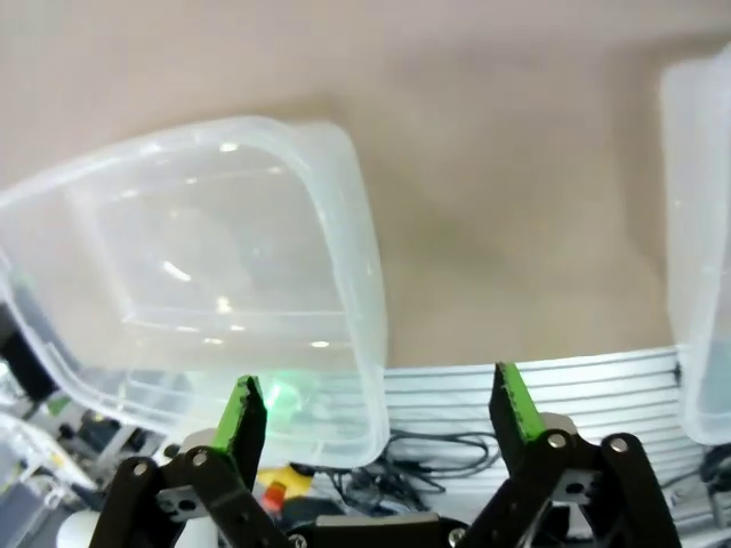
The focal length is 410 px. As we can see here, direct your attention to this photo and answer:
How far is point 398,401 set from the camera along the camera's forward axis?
546mm

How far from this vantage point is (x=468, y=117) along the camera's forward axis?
20.8cm

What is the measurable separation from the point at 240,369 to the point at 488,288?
236 mm

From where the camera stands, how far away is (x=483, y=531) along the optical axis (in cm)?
7.3

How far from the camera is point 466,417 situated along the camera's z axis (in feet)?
1.758

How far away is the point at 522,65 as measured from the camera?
0.185 meters

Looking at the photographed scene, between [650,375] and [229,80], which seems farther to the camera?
[650,375]

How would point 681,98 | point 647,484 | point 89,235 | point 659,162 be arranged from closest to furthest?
point 647,484 < point 681,98 < point 659,162 < point 89,235

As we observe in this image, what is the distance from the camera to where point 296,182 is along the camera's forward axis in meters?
0.254

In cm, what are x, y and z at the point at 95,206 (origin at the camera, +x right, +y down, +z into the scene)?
(-24.0, -6.7, 31.0)

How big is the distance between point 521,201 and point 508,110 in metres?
0.054

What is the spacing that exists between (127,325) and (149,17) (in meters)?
0.306

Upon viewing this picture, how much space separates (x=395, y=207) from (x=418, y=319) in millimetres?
84

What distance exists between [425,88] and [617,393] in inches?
18.09

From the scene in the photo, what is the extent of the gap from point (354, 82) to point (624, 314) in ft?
0.746

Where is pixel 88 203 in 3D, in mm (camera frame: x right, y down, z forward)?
(-249, -70, 311)

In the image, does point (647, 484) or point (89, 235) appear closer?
point (647, 484)

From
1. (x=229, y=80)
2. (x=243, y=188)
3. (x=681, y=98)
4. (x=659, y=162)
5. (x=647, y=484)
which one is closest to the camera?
(x=647, y=484)

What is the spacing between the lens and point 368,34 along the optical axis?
196 mm

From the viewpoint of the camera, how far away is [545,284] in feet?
0.818

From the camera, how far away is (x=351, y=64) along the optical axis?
20.7 cm

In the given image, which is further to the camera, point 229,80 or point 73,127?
point 73,127

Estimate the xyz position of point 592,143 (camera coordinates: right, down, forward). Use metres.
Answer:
(0.124, -0.076, 0.196)
